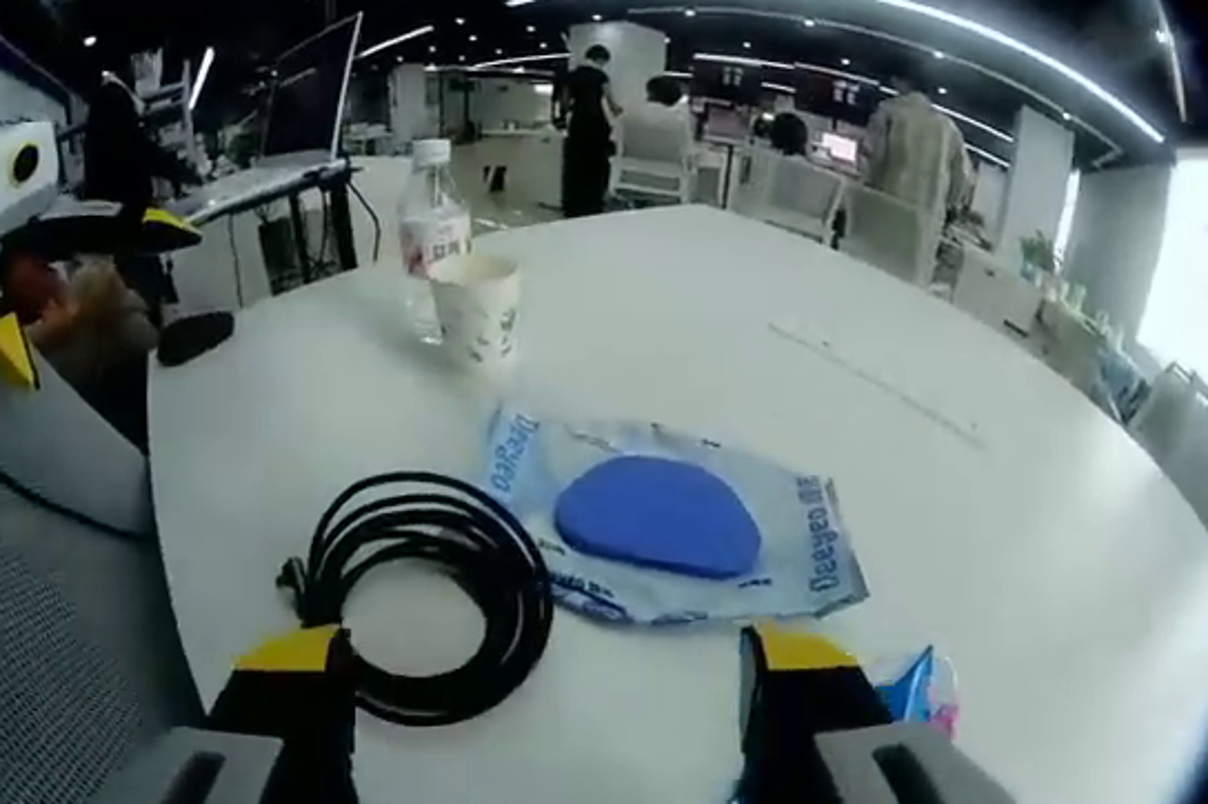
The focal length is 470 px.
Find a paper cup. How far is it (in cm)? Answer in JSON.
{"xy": [476, 287], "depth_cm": 31.6}
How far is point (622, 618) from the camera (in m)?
0.203
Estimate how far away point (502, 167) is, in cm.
447.6
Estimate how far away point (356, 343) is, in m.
0.409
